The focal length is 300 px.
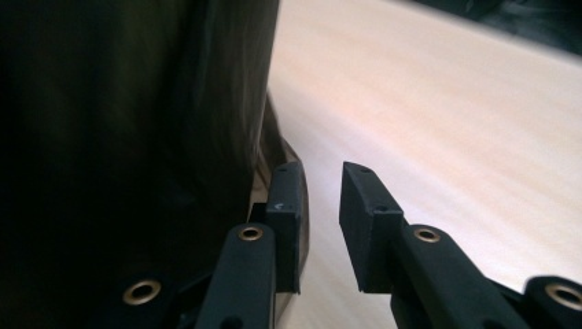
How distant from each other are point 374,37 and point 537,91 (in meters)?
0.169

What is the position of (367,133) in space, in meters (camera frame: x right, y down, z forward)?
(0.067, -0.027, 0.261)

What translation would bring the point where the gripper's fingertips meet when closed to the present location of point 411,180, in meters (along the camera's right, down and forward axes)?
(0.083, 0.006, 0.115)

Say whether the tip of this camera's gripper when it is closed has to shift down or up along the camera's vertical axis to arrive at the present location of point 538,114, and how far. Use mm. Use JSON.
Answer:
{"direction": "up", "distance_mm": 49}

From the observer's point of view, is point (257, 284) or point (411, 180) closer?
point (257, 284)

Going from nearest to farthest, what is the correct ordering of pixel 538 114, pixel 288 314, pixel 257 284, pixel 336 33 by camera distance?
1. pixel 257 284
2. pixel 288 314
3. pixel 538 114
4. pixel 336 33

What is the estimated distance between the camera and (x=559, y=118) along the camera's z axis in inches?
9.61

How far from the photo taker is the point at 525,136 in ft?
0.779

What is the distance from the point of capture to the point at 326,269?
196 mm

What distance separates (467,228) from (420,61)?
188mm

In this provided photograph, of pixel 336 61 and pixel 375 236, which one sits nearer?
pixel 375 236

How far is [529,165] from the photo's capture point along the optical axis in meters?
0.222

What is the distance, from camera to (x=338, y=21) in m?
0.378

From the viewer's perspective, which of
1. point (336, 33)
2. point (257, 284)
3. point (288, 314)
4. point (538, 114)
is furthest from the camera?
point (336, 33)

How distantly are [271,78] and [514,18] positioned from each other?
1.683 meters

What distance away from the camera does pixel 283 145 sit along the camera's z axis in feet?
0.872

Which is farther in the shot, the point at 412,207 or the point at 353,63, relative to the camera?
the point at 353,63

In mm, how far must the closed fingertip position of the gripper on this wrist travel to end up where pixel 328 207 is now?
115

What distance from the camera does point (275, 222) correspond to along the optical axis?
0.076m

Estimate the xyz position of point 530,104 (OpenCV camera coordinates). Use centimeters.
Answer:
(20.8, -5.2, 25.7)

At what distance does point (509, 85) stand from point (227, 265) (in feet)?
1.040

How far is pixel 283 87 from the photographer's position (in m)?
0.314

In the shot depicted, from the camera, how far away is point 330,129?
269 millimetres

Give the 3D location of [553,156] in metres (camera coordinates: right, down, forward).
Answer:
(0.199, -0.006, 0.224)

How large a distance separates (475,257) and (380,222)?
0.513ft

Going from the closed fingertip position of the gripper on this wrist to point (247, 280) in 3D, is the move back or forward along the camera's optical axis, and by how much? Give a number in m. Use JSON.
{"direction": "back", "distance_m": 0.055}

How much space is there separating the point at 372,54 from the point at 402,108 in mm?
90
